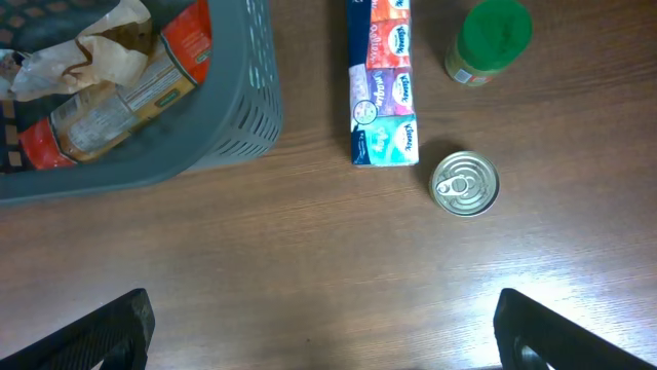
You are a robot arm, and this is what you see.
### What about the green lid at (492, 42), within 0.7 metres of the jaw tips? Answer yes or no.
yes

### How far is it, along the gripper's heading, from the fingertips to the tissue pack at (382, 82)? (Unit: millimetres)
312

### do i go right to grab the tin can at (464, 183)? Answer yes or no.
yes

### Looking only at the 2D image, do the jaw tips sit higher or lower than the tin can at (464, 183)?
lower

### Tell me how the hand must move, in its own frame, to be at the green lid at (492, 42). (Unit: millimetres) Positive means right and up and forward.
[166, 62, 292]

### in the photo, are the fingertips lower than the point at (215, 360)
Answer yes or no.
no

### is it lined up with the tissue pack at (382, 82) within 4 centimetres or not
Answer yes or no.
no

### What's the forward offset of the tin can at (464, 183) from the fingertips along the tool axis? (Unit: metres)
0.280

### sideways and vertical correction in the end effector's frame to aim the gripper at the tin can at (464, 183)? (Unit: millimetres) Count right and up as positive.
[159, -88]

